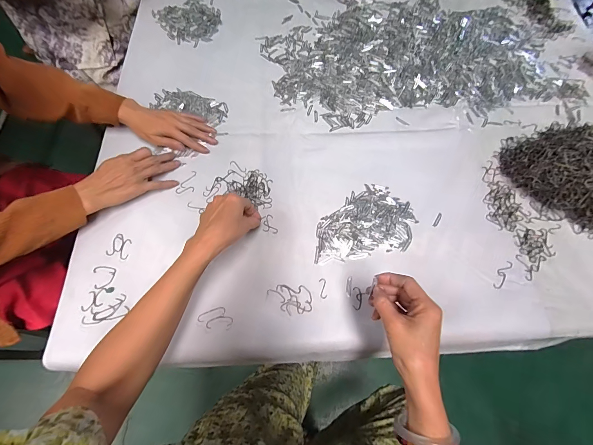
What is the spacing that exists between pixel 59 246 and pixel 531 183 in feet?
3.046

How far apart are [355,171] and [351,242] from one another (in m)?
0.158

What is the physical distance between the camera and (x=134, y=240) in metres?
0.515

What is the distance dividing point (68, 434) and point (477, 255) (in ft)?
1.907

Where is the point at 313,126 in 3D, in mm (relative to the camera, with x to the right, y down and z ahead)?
(36, -208, 633)

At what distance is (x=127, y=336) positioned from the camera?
327mm

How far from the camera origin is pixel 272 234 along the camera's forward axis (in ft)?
1.722

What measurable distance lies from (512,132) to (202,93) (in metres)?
0.695

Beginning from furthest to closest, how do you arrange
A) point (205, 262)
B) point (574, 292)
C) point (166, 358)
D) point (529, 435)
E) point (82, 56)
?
point (529, 435)
point (82, 56)
point (574, 292)
point (166, 358)
point (205, 262)

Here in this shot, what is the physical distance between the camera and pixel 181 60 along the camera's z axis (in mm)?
712

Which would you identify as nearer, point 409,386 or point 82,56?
point 409,386

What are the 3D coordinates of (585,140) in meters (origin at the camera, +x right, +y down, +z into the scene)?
(0.492, -0.140, 0.497)

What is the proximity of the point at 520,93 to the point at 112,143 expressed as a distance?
921 millimetres

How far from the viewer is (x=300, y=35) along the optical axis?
2.499ft

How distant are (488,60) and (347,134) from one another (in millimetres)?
405

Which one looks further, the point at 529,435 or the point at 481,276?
the point at 529,435

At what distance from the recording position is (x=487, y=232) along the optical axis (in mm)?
536

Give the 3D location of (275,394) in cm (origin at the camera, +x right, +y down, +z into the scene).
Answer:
(-4.1, 33.4, 56.6)

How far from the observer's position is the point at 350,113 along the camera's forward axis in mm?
649

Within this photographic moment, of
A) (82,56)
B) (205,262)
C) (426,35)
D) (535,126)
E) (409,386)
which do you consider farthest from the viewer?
(82,56)

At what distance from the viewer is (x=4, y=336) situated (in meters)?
0.594

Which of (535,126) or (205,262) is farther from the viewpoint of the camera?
(535,126)

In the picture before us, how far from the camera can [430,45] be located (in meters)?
0.696
